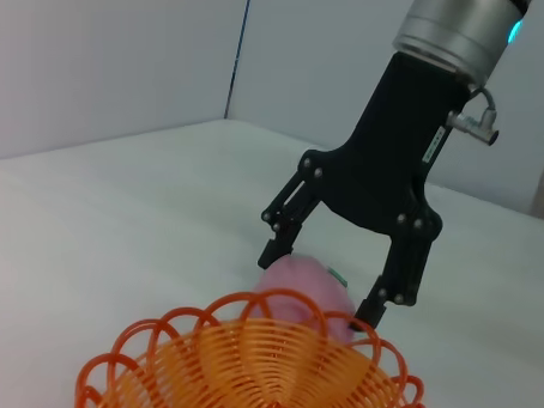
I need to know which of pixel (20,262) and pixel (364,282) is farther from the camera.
pixel (364,282)
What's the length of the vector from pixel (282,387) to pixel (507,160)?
0.518 m
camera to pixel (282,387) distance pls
0.338 m
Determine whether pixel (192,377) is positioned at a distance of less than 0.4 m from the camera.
yes
